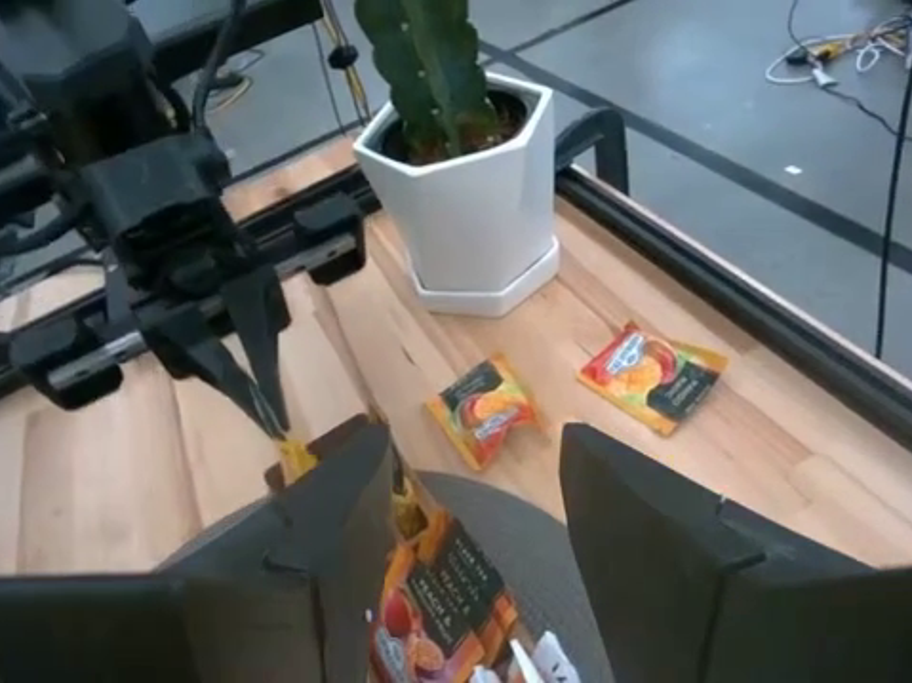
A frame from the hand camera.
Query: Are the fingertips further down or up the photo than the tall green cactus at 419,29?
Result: down
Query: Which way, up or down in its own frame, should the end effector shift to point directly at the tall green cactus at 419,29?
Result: up
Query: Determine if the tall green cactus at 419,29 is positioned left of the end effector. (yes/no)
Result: yes
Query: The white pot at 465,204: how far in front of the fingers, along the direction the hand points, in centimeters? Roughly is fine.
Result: roughly 33 cm
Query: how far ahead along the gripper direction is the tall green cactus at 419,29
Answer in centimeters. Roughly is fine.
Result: roughly 31 cm
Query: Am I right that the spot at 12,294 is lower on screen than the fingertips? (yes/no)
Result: no
